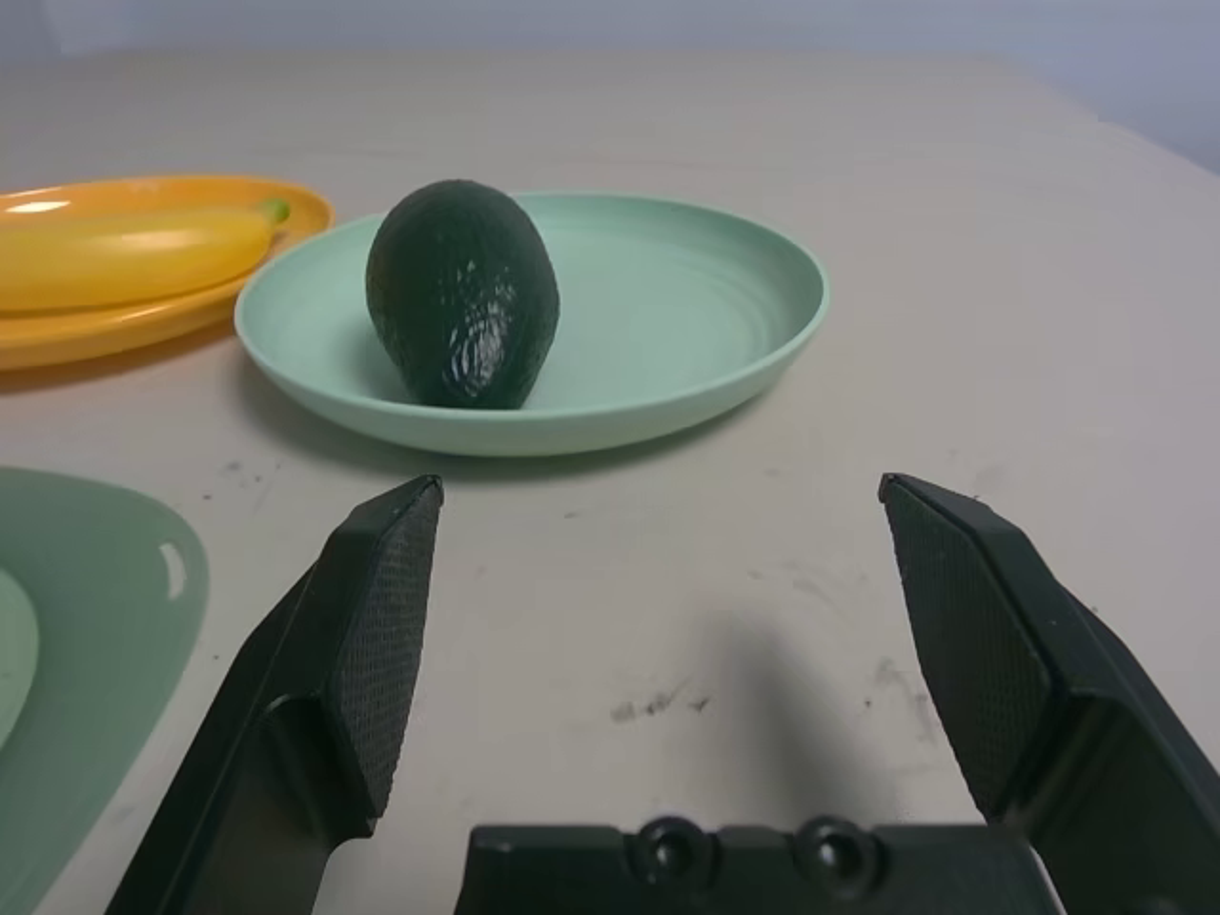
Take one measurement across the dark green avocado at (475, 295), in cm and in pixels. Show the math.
Real size ≈ 5.5 cm
Endpoints: (366, 295), (557, 295)
Apparent size = 557 - 366 = 191 px
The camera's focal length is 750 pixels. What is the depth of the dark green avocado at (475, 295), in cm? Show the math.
Depth = focal length × real size / apparent size = 750 × 5.5 / 191 = 21.6 cm
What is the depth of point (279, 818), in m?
0.077
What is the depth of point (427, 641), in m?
0.160
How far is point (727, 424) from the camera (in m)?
0.227
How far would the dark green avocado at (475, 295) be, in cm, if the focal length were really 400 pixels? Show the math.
Depth = focal length × real size / apparent size = 400 × 5.5 / 191 = 11.5 cm
